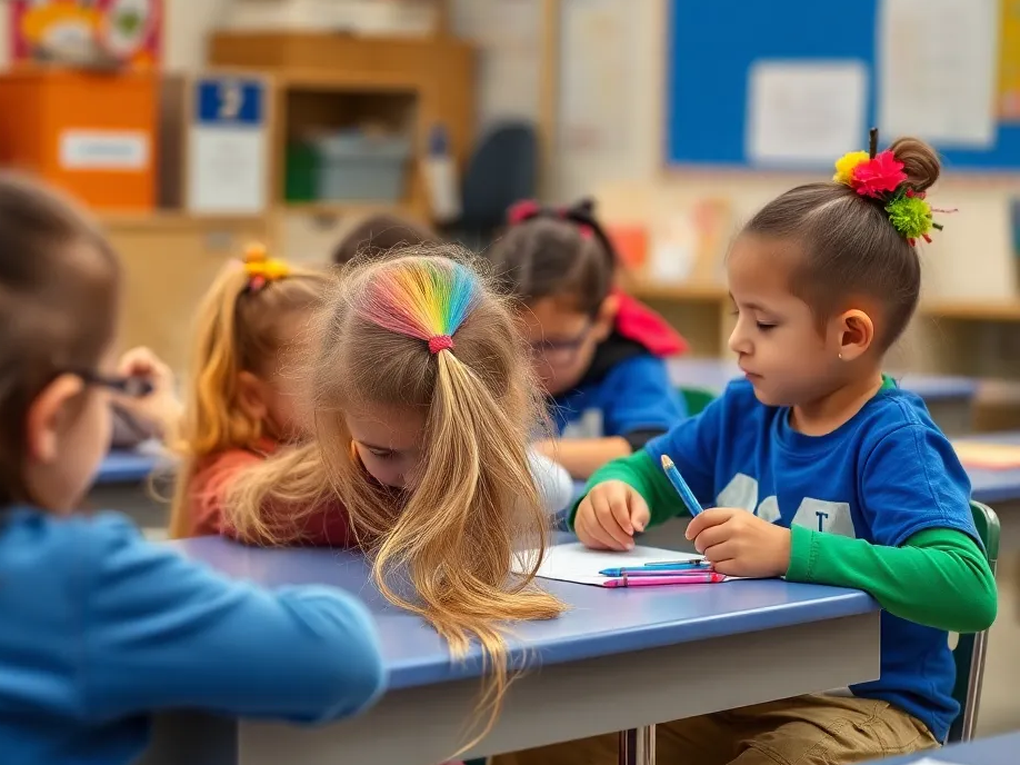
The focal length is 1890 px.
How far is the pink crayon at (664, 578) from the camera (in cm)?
192.6
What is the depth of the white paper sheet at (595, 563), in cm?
204.1
